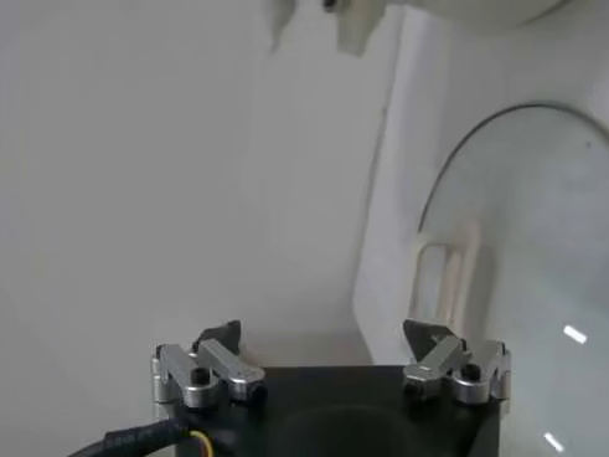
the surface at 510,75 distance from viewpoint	32cm
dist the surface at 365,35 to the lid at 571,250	20cm
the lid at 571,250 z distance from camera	24cm
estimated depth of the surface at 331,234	68cm
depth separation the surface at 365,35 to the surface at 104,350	41cm
